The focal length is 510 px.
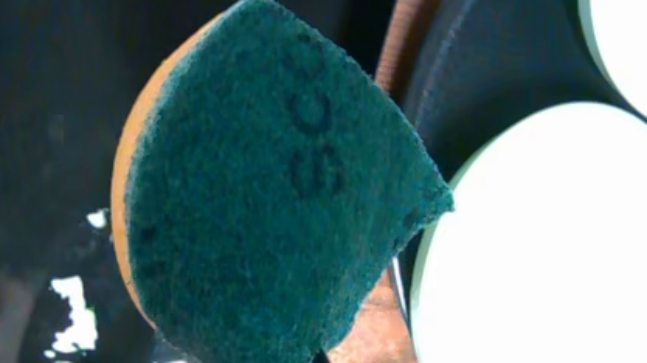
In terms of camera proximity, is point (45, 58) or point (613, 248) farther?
point (613, 248)

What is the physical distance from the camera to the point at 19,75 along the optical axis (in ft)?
0.662

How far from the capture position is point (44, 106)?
0.676 ft

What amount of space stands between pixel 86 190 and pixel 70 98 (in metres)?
0.041

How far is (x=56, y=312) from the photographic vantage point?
0.217 meters

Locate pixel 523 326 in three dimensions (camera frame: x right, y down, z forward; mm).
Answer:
(109, 80, 288)

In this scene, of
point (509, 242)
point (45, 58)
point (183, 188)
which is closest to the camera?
point (183, 188)

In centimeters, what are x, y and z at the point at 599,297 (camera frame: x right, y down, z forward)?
(15.6, 6.6, 30.4)

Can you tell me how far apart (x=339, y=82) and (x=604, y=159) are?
24.8cm

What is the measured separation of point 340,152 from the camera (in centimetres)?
8.4

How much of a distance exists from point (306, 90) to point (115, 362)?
20.4 cm

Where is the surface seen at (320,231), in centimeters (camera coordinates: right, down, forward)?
(-0.1, 0.8, 8.2)

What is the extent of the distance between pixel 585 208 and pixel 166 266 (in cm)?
27.5

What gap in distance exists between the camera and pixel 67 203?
0.214 m

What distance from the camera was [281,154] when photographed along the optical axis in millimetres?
78

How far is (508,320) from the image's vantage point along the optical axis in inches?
11.20

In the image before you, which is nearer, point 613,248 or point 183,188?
point 183,188

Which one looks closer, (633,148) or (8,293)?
(8,293)

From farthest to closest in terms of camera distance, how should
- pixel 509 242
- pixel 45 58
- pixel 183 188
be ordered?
pixel 509 242 → pixel 45 58 → pixel 183 188

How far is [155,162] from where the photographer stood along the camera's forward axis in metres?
0.070

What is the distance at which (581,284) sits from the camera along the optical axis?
299 mm

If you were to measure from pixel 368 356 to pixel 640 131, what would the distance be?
0.185 metres

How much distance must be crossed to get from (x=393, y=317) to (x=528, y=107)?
131 millimetres
